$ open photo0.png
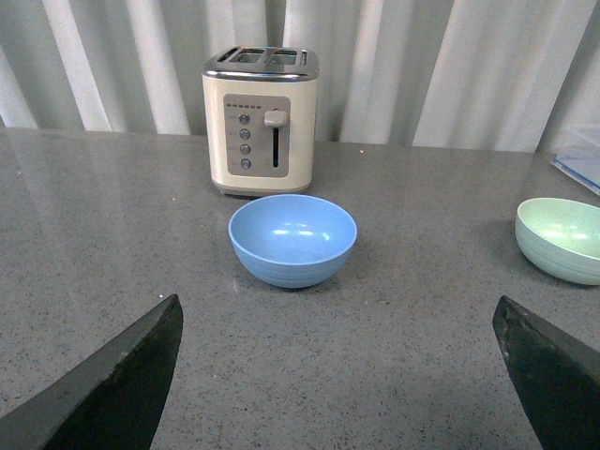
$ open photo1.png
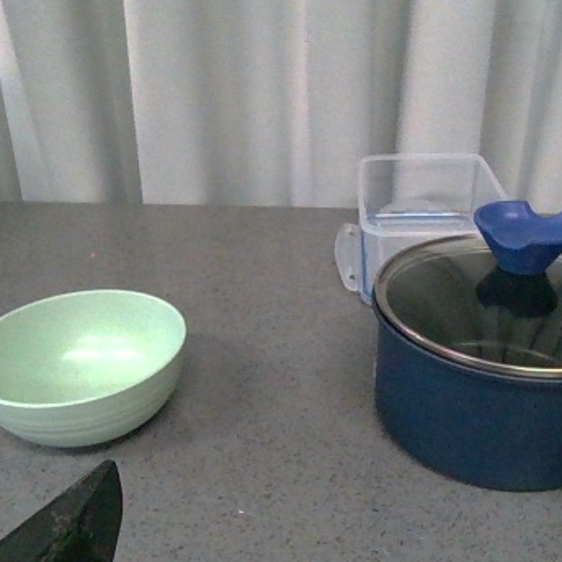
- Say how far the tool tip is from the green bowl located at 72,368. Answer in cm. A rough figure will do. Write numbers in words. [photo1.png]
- Forty centimetres.
